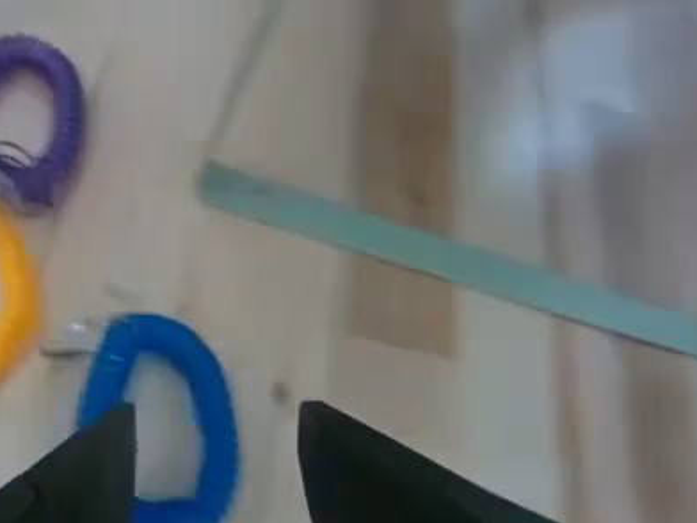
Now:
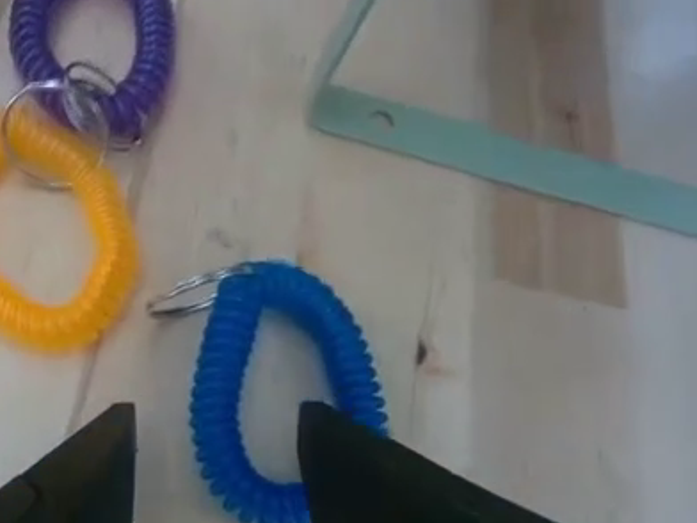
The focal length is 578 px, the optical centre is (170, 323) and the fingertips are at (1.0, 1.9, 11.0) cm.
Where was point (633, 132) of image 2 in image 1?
[473, 215]
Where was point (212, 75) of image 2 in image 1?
[117, 154]
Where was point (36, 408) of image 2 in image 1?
out of view
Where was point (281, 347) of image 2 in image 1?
[157, 386]
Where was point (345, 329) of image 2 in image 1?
[213, 372]
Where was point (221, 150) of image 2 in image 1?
[121, 218]
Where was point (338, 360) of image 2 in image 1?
[205, 399]
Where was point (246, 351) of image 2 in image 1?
[124, 388]
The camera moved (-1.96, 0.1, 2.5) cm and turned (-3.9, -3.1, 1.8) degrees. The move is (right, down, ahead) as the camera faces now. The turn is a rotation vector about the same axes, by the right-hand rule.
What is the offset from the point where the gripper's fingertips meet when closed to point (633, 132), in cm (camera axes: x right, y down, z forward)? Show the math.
Same point in image 1: (473, 215)
Lens distortion: small
Corrected for the turn = (473, 215) rotated by (3.9, 3.1, -1.8) degrees = (515, 159)
Shift in x = 515 - 633 = -118 px
Pixels from centre = 515 - 170 = 345 px
Depth = (focal length * move right - pixels from centre * move ahead) / shift = (578 * (-1.96) - 345 * 2.5) / (-118) = (-1132.88 - 862.5) / (-118) = -1995.38 / (-118) = 16.9 cm
Right of the camera ~ 13.7 cm
Down from the camera ~ -5.7 cm
Offset = (right, down, depth) - fingertips = (13.7, -5.7, 16.9) - (1.0, 1.9, 11.0) = (12.7, -7.6, 5.9) cm
Between the fingers? no
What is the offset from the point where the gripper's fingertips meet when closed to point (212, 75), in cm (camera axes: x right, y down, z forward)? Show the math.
Same point in image 1: (117, 154)
Lens distortion: small
Corrected for the turn = (117, 154) rotated by (3.9, 3.1, -1.8) degrees = (142, 112)
Shift in x = 142 - 212 = -70 px
Pixels from centre = 142 - 170 = -28 px
Depth = (focal length * move right - pixels from centre * move ahead) / shift = (578 * (-1.96) - (-28) * 2.5) / (-70) = (-1132.88 - (-70)) / (-70) = -1062.88 / (-70) = 15.2 cm
Right of the camera = (x - centre x) * depth / focal length = (212 - 170) * 15.2 / 578 = 1.1 cm
Down from the camera = (y - centre y) * depth / focal length = (75 - 323) * 15.2 / 578 = -6.5 cm
Offset = (right, down, depth) - fingertips = (1.1, -6.5, 15.2) - (1.0, 1.9, 11.0) = (0.1, -8.4, 4.2) cm
Between the fingers? no
